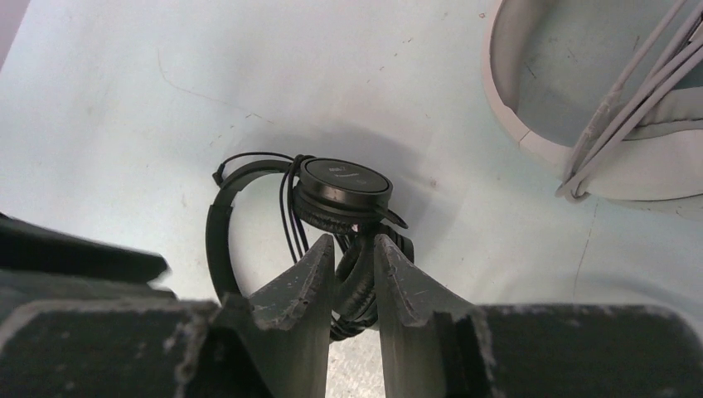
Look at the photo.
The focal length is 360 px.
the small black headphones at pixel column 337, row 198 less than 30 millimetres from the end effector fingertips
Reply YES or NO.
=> NO
